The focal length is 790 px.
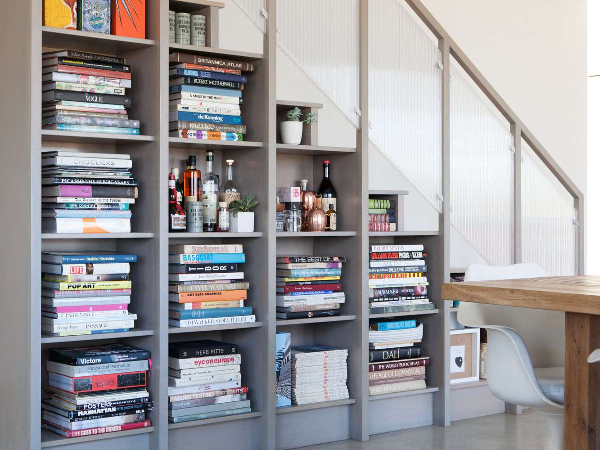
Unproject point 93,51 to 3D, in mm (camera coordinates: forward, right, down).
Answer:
(3301, -861, -724)

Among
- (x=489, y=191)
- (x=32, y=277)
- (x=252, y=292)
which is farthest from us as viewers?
(x=489, y=191)

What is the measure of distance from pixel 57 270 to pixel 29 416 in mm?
533

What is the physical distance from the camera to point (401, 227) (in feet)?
12.9

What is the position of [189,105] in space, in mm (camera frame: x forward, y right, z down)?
(3271, -458, -497)

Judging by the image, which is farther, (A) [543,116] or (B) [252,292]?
(A) [543,116]

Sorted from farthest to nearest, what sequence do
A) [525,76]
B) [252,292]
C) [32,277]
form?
[525,76] > [252,292] > [32,277]

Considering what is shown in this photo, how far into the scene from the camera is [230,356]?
133 inches

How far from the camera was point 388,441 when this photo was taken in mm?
3713

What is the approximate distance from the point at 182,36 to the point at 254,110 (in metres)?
0.44

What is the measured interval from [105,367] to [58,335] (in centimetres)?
23

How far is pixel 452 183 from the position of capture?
4090 millimetres

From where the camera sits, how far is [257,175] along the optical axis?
11.4 ft

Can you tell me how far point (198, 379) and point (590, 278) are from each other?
1.61 meters

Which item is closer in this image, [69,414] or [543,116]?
[69,414]

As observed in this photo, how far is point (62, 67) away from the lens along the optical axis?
2981 millimetres

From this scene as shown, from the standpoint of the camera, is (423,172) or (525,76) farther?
(525,76)

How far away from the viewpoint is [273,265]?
11.2 ft

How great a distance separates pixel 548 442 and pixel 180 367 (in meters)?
1.77

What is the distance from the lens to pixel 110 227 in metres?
3.08

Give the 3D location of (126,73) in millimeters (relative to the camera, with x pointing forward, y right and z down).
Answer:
(3144, -690, -604)

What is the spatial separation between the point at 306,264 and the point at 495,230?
1205mm

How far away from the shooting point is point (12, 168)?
300 cm
